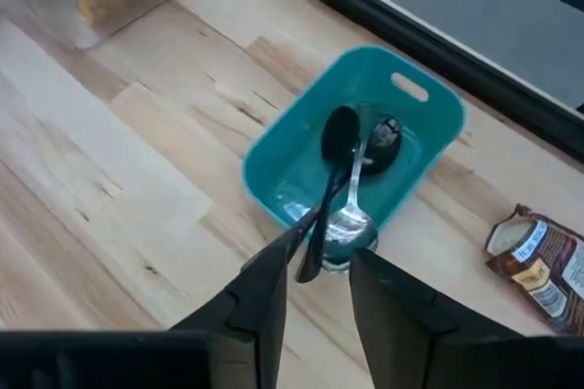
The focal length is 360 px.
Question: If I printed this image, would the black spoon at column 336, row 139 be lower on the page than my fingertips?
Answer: No.

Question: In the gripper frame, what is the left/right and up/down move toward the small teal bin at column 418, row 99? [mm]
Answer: The in-plane displacement from the gripper axis to the small teal bin at column 418, row 99 amounts to 93 millimetres right and 31 millimetres up.

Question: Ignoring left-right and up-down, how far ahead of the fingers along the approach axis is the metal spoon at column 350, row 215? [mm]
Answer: It's 113 millimetres.

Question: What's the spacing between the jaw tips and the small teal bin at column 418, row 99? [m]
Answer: Around 0.221 metres to the small teal bin at column 418, row 99.

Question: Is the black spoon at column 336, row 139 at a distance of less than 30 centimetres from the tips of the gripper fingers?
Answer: yes

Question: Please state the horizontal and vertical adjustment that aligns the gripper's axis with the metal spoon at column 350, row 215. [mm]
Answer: Aligning the claw with the metal spoon at column 350, row 215 in the end effector's frame takes 30 millimetres right and 33 millimetres down.

